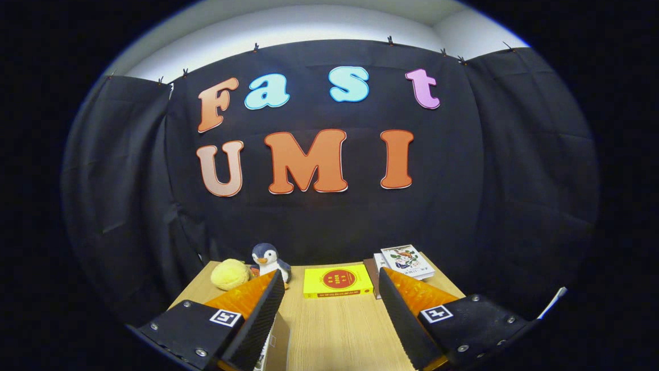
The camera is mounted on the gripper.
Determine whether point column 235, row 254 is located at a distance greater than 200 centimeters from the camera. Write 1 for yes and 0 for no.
0
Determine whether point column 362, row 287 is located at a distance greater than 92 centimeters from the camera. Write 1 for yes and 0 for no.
0
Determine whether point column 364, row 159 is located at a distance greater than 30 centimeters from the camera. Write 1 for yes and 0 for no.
1
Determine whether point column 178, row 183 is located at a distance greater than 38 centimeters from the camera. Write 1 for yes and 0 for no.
1
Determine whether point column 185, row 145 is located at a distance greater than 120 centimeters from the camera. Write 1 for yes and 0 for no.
0
